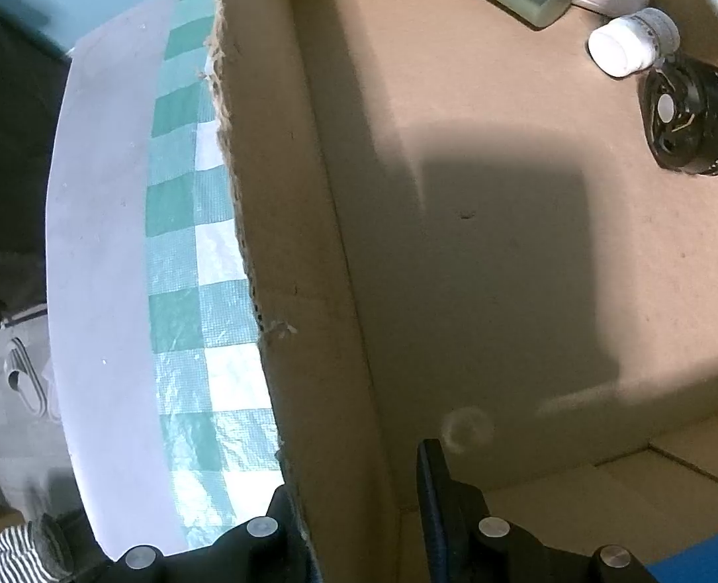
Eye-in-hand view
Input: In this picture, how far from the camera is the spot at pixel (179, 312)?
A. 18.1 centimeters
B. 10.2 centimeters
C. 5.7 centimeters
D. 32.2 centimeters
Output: A
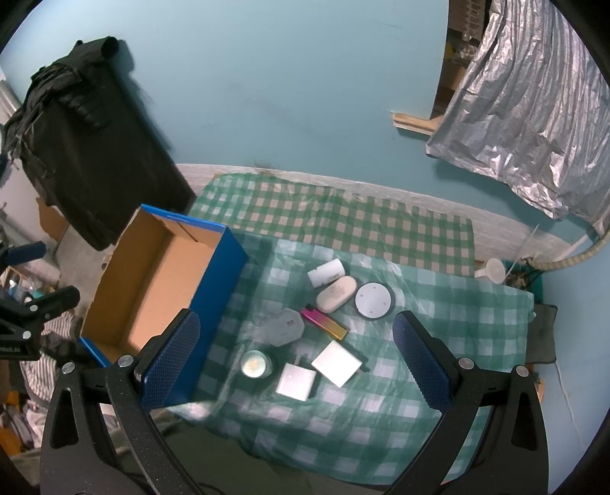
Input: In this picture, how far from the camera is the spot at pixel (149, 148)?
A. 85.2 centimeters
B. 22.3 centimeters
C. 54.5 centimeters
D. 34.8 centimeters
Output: A
